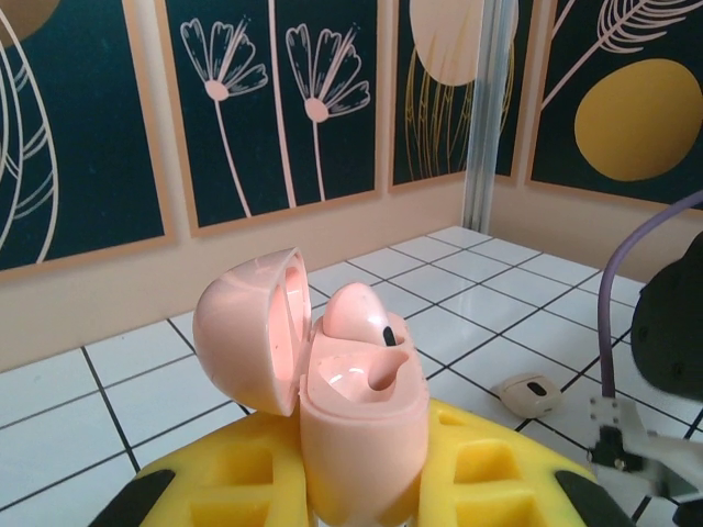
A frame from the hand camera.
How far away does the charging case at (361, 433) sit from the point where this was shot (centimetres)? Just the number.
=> 5.9
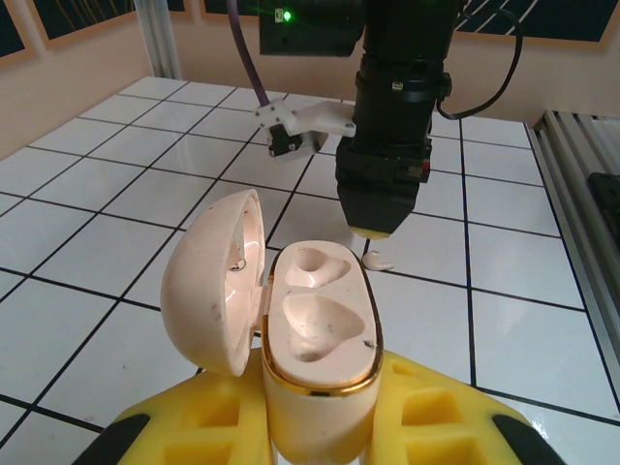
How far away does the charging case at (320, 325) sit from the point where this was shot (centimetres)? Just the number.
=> 7.8
